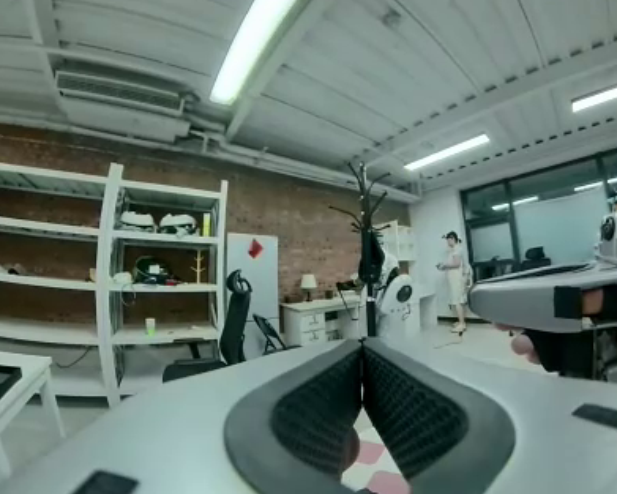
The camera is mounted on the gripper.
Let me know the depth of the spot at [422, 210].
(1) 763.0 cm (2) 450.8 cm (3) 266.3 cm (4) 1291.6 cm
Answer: 2
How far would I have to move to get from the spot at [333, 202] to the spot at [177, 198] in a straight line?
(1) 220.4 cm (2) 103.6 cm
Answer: 1
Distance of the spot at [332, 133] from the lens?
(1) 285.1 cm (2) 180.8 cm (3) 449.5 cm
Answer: 1
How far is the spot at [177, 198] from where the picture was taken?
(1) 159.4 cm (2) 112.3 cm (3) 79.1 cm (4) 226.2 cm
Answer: 4
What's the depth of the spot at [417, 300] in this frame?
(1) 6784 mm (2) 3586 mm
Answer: 2
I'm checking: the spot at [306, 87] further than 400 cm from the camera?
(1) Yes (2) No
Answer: 2
